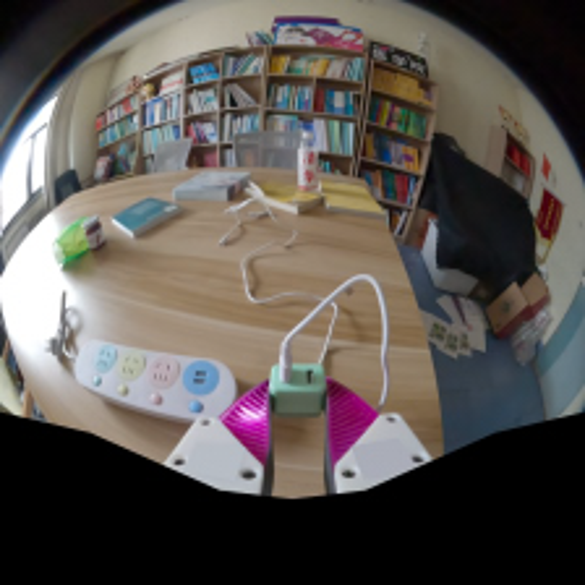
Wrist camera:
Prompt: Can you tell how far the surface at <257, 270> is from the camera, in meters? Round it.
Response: About 0.40m from the camera.

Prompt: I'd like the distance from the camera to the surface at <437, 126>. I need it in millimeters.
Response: That's 1276mm.

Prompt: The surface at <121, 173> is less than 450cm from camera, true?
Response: Yep

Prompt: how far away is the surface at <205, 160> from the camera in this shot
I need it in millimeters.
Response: About 1816mm.

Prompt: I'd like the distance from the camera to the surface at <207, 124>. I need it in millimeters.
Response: 1553mm or so.

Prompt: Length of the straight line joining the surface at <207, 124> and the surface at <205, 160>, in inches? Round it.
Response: My estimate is 15in.

